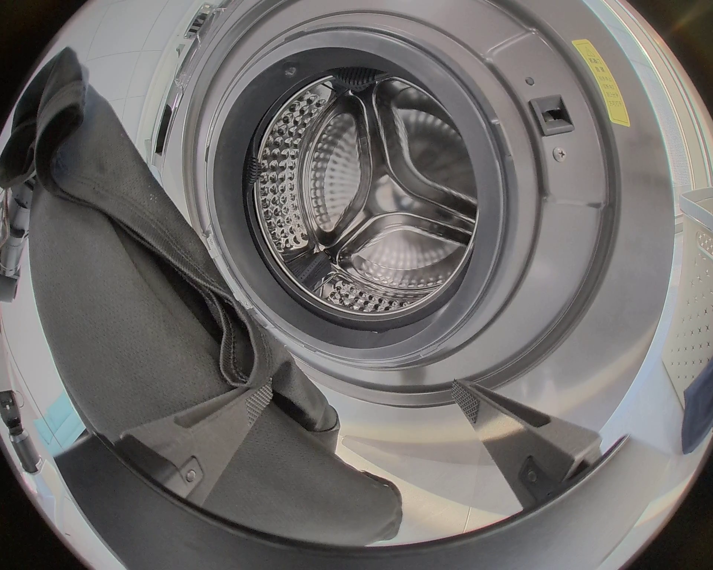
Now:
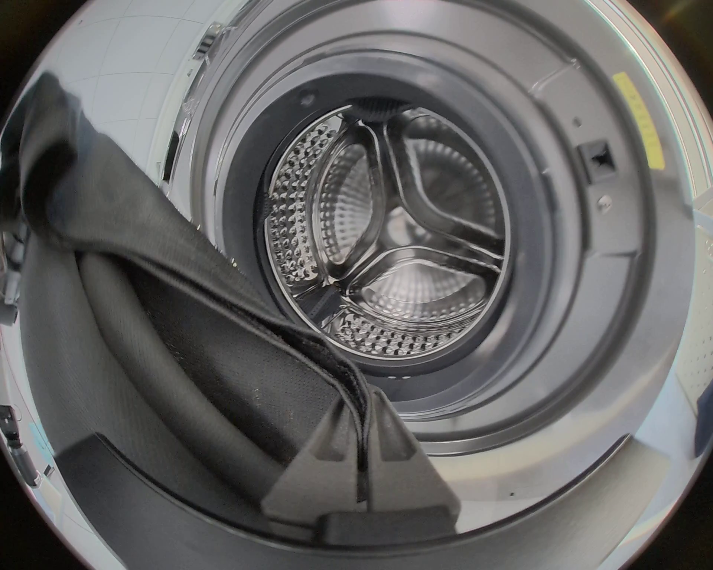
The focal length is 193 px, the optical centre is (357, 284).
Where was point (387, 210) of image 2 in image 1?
[375, 179]
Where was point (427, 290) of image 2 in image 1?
[414, 257]
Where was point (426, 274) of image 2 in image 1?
[414, 241]
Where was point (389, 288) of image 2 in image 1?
[378, 255]
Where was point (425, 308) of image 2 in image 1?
[413, 276]
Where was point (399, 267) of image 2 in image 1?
[387, 233]
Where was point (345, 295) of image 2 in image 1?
[335, 262]
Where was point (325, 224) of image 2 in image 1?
[316, 193]
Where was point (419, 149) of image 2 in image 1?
[409, 120]
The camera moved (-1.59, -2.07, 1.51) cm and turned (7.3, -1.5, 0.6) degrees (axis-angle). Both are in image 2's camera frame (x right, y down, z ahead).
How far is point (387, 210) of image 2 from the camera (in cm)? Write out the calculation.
Same point in image 1: (375, 179)
Lens distortion: too large to triangulate
Depth by eye ≈ 37.9 cm
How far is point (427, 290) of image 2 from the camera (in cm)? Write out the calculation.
Same point in image 1: (414, 257)
Lens distortion: small
With the camera's turn undone = (414, 257) rotated by (-7.3, 1.5, -0.6) degrees = (419, 281)
Parallax in y = 281 − 290 = -9 px, too small to triangulate
Depth by eye ≈ 41.4 cm
